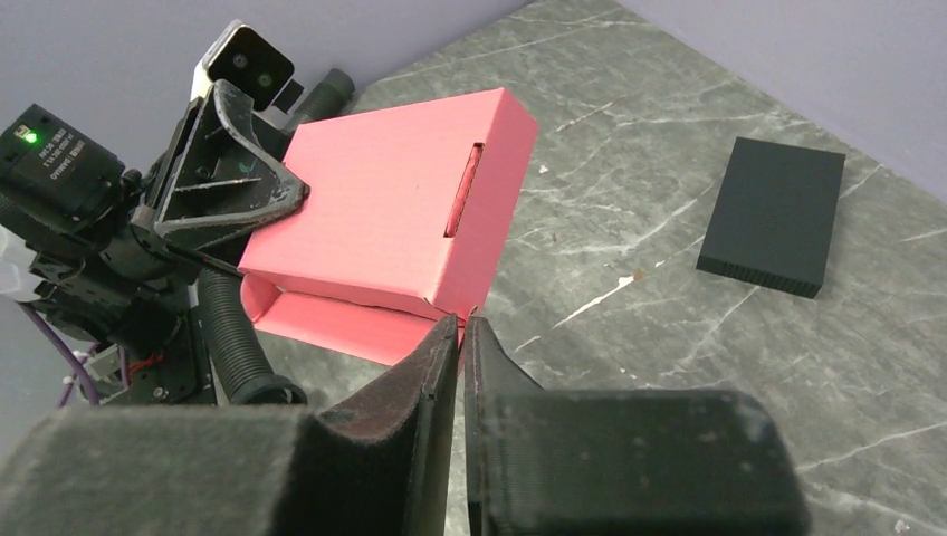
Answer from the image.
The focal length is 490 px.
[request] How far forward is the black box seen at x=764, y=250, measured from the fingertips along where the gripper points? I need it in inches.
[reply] 8.2 inches from the fingertips.
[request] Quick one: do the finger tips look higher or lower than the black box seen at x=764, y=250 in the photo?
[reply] In the photo, the finger tips appear lower than the black box seen at x=764, y=250.
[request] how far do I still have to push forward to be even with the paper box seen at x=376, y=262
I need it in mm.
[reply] Around 27 millimeters forward.
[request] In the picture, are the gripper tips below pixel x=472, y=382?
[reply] No.
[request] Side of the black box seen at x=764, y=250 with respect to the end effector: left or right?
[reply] For the black box seen at x=764, y=250, it's right.
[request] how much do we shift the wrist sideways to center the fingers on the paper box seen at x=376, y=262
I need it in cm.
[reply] 3.1 centimeters to the left to line up with the paper box seen at x=376, y=262.
